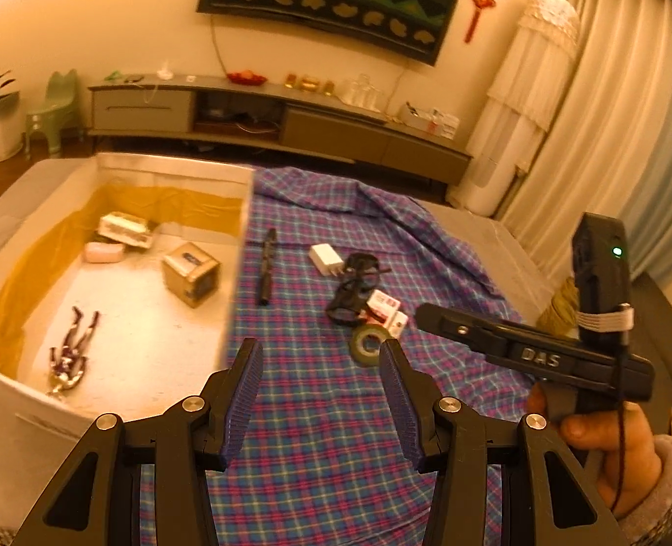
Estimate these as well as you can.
Tell which is farther away: the plaid cloth at (322, 434) or the tape roll at (368, 345).
a) the tape roll b) the plaid cloth
a)

please estimate depth for pixel (165, 387)
a) 4.9 inches b) 9.4 inches
b)

In this photo, does pixel (138, 388) lie less than 5 inches from the point the shot was taken from?
a) No b) Yes
a)

How far from the camera would you say pixel (346, 141) is?
a) 59.2 inches b) 94.1 inches c) 149.8 inches d) 37.2 inches
a)

Can you tell how far pixel (484, 74) is from the camera?
a) 103.7 inches b) 63.4 inches c) 38.7 inches d) 169.6 inches
b)

How far is pixel (377, 61) from where the picture was taken?
a) 126.7 inches b) 59.4 inches c) 270.1 inches d) 575.8 inches
b)

